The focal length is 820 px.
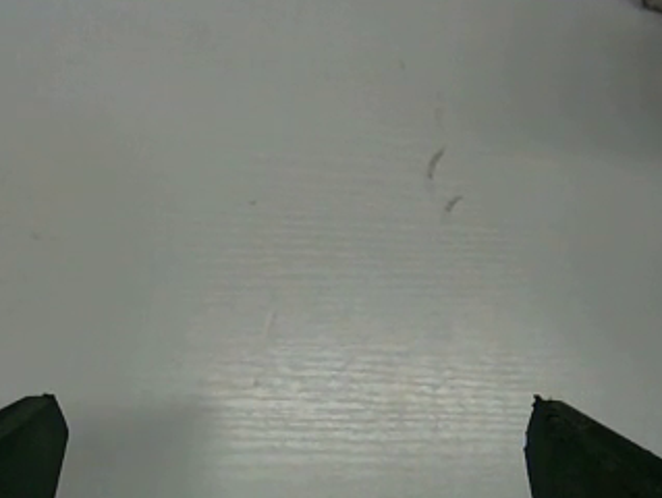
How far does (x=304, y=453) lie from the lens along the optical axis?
271 mm

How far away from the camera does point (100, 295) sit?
25.8 centimetres

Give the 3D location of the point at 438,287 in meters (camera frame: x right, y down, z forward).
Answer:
(0.040, 0.015, 0.300)

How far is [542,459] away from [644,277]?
0.218 m

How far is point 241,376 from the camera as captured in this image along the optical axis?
26.9cm

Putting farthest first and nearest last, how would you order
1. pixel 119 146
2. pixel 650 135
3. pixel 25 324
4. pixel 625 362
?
1. pixel 650 135
2. pixel 625 362
3. pixel 119 146
4. pixel 25 324

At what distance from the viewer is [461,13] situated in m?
0.326

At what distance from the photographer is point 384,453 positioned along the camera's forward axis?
0.281m

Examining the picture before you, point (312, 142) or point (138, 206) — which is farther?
point (312, 142)

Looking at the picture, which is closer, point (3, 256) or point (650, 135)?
point (3, 256)

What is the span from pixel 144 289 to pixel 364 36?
0.126m

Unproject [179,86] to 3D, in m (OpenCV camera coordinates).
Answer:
(-0.051, -0.055, 0.280)

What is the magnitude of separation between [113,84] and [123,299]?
0.236 feet

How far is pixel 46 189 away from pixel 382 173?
11.7cm

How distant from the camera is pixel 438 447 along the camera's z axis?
11.36 inches

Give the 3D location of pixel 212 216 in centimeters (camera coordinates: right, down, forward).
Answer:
(-4.0, -1.0, 27.6)

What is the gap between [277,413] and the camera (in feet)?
0.887

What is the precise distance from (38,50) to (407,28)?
0.134m

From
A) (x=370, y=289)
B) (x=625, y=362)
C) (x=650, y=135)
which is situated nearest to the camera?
(x=370, y=289)

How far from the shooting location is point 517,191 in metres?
0.320

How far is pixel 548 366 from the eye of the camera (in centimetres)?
31.1

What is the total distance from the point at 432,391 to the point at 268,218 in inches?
3.36
